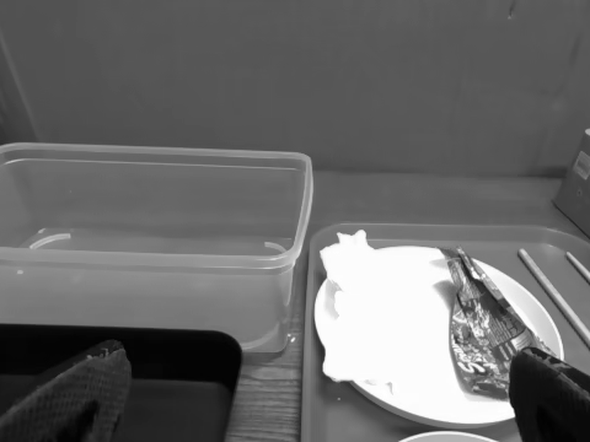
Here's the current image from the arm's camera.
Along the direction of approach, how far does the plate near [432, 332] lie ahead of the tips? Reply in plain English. 17.9 centimetres more.
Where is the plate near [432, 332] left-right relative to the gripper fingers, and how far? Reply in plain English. Should be 8.9 centimetres right.
